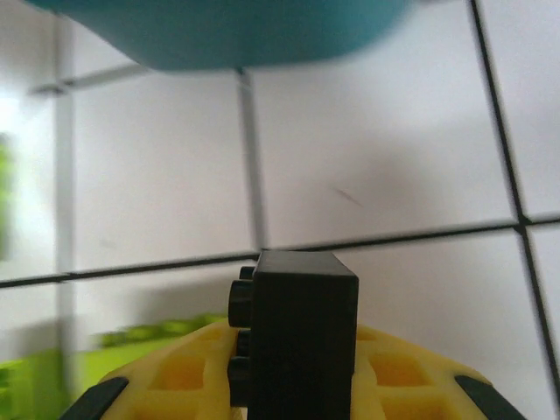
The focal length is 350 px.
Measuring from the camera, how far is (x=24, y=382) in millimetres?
142

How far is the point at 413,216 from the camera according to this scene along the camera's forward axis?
0.441ft

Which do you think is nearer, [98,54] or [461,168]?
[461,168]

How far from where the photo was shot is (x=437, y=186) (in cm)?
13.4

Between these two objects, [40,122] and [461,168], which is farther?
[40,122]

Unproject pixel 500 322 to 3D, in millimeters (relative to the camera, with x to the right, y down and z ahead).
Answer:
(79, 39, 123)

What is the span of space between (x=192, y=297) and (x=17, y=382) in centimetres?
7.7

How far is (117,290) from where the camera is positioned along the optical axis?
6.26 inches

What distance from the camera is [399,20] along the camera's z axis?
5.24 inches

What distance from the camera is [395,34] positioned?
0.145m

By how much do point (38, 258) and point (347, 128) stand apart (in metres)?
0.162

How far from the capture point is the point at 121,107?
0.171m

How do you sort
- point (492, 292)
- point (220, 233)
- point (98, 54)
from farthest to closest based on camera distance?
point (98, 54) > point (220, 233) > point (492, 292)

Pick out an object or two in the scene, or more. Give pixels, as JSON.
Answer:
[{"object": "black brick", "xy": [302, 324]}]

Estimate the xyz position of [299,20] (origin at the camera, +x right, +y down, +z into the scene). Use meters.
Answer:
(0.006, -0.061, 0.109)

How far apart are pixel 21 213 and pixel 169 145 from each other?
0.089 metres

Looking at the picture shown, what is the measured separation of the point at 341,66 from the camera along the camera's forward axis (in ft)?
0.488
